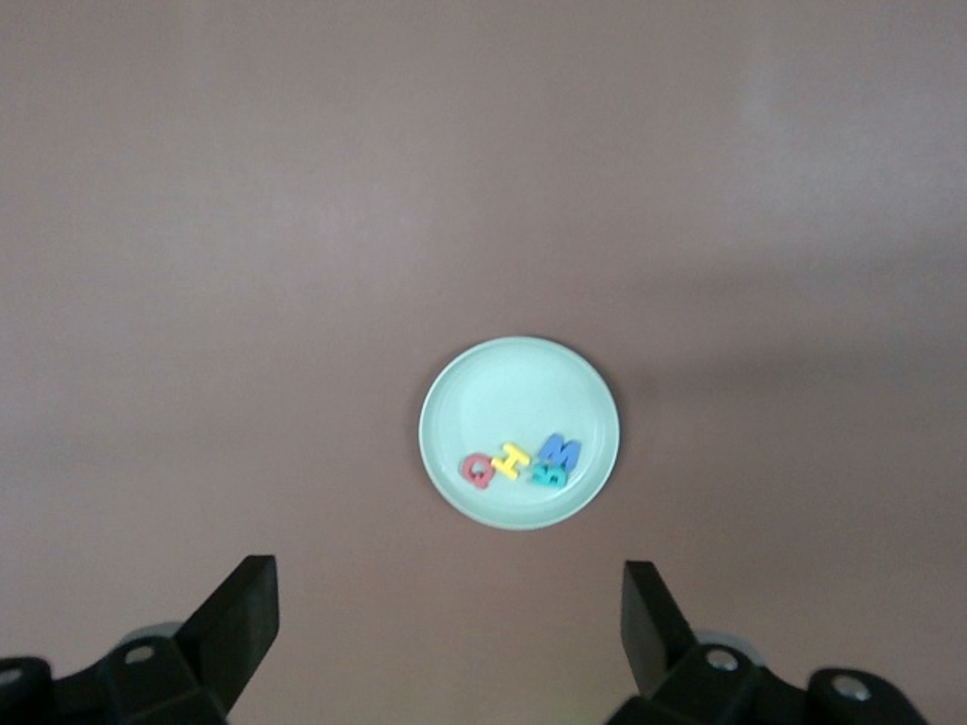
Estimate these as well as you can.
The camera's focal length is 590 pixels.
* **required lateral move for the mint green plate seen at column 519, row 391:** right
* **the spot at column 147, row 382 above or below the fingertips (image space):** above
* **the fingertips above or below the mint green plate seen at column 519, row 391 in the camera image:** below
